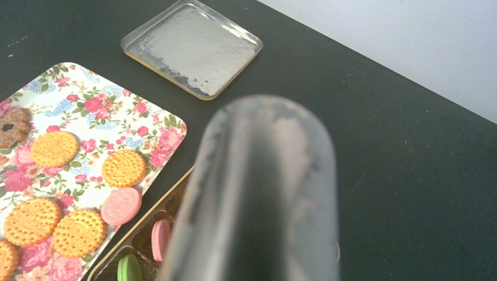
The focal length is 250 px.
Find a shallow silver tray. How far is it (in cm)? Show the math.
Pixel: (189, 44)
Opposite edges: (150, 19), (239, 74)
Size in the image = sqrt((239 - 150)**2 + (74 - 19)**2) = 105 px
Physical size ~ 18.9 cm
Distance = focal length * physical size / size in the image = 250 * 18.9 / 105 = 45.0 cm
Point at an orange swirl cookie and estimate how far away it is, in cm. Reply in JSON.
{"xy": [31, 220], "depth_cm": 25.6}
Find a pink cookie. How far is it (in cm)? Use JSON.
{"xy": [121, 206], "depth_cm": 27.7}
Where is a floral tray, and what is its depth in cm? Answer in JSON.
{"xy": [77, 103], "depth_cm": 34.3}
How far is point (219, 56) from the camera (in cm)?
44.1
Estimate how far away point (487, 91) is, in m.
0.497
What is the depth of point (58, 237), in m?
0.254
